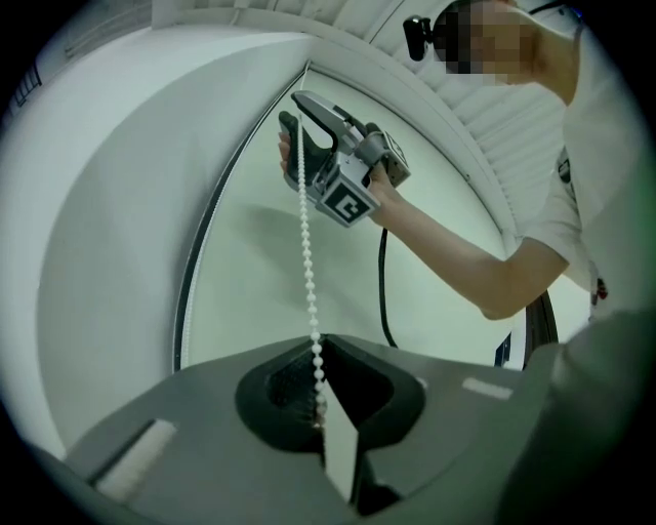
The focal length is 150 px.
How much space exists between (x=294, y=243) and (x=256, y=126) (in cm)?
33.7

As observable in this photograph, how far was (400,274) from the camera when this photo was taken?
1.178ft

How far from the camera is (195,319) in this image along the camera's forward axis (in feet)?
0.583

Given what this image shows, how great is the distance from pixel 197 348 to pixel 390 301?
0.367 metres

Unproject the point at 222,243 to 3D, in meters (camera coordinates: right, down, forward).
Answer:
(-0.165, -0.028, 0.220)

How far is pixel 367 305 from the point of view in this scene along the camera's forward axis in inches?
11.76

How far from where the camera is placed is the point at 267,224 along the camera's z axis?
25.8 centimetres

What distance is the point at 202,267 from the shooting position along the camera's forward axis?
19.9cm

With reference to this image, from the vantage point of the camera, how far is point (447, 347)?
39.2cm

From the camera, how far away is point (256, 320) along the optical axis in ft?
0.704

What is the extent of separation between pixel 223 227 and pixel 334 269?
20.8cm

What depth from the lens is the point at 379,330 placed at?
0.297 meters

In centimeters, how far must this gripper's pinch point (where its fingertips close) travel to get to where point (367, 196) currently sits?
13.5

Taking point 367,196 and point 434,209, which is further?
point 434,209

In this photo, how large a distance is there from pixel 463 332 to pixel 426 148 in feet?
3.671

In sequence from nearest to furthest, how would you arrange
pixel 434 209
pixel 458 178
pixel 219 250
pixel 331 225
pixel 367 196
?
pixel 367 196, pixel 219 250, pixel 331 225, pixel 434 209, pixel 458 178

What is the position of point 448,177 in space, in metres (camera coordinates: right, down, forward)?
(0.821, -0.562, 0.806)

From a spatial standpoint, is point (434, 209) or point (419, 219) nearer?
point (419, 219)

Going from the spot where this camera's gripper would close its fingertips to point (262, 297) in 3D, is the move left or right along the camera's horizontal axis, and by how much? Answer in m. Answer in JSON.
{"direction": "left", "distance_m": 0.106}

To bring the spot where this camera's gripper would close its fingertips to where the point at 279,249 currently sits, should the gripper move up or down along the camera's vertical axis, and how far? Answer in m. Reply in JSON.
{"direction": "up", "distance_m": 0.073}

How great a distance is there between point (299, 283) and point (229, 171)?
258 millimetres

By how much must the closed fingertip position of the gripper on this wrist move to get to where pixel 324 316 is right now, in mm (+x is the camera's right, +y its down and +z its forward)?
(-11, 42, 148)

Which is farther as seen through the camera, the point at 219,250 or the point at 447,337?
the point at 447,337

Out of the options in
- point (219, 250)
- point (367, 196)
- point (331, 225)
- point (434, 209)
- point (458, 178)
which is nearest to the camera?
point (367, 196)

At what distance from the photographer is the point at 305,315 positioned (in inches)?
9.71

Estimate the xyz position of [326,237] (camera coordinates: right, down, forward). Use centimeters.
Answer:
(0.0, -4.7, 29.9)

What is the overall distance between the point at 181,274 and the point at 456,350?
2.590 ft
